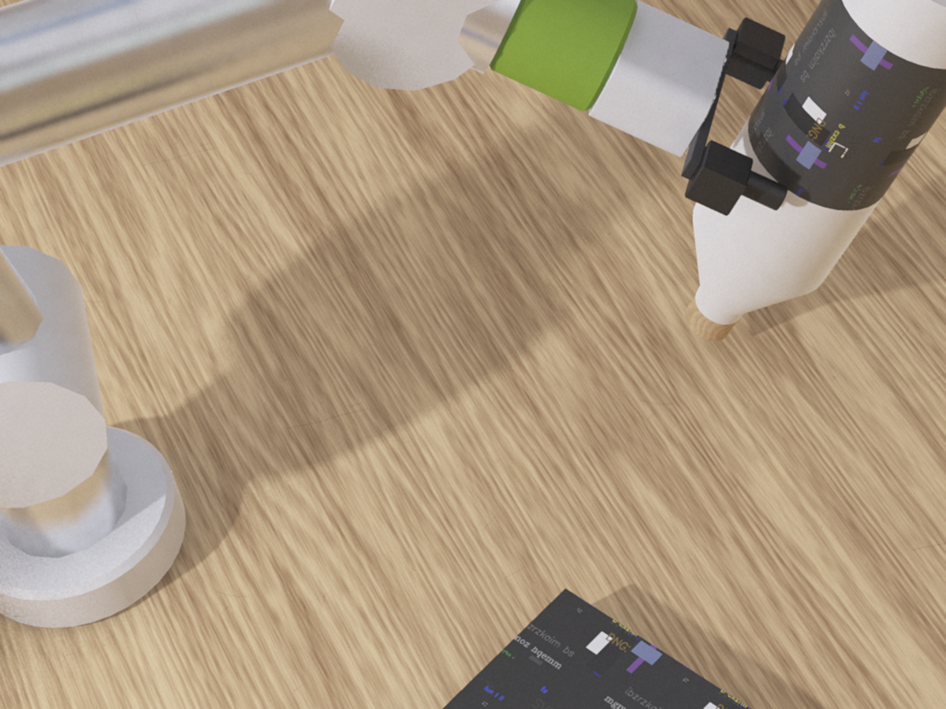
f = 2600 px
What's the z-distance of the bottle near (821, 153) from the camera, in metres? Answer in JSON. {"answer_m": 1.42}
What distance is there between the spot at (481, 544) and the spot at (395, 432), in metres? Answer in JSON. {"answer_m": 0.11}
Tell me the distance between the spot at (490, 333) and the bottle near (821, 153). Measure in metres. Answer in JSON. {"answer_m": 0.30}
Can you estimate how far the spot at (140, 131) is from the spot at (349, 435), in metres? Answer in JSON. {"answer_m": 0.34}
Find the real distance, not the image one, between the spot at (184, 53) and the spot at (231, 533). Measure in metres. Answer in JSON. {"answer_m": 0.33}
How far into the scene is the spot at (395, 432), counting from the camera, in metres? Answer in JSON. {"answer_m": 1.59}
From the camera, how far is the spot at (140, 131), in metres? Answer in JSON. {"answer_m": 1.81}
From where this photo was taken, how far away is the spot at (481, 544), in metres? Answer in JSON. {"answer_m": 1.52}
